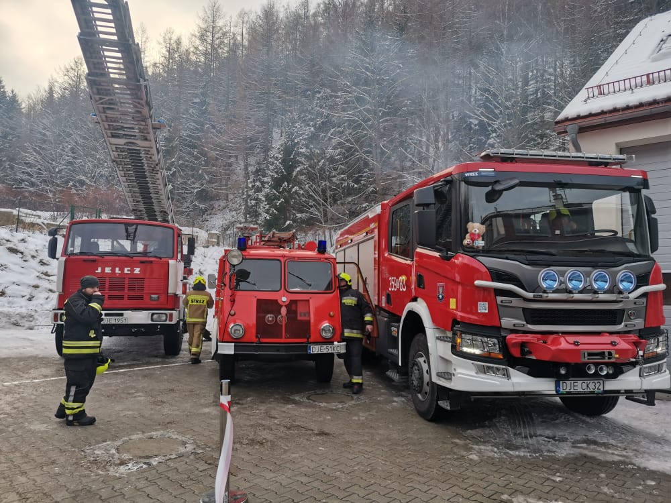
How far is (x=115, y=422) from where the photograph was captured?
5.30 m

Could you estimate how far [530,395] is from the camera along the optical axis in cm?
460

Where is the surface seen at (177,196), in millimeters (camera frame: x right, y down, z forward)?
(-13654, -4783, 40000)

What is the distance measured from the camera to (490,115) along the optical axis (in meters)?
23.4

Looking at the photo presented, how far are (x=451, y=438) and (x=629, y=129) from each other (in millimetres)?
7070

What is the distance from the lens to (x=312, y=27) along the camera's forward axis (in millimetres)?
36250

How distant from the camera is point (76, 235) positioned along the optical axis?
8.80 metres

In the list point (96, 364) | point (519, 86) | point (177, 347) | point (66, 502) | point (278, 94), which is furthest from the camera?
point (278, 94)

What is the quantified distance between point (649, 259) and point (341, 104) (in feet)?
77.1

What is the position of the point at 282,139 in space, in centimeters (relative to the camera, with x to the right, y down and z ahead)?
(-396, -829, 3434)

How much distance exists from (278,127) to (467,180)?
35.0m

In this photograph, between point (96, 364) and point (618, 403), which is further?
point (618, 403)

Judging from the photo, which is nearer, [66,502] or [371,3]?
[66,502]

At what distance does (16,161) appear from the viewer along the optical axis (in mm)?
40906

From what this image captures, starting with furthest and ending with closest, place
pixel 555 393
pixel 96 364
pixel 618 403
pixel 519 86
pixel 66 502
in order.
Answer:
pixel 519 86, pixel 618 403, pixel 96 364, pixel 555 393, pixel 66 502

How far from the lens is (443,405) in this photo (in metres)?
5.05

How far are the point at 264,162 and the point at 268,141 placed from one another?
2213 millimetres

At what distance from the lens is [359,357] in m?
7.07

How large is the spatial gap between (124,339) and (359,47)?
71.9 ft

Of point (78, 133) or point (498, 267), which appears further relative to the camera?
point (78, 133)

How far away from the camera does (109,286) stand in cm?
858

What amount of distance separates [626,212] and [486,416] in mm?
2890

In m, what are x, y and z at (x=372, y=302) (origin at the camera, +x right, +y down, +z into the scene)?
(0.66, 0.90, 8.20)
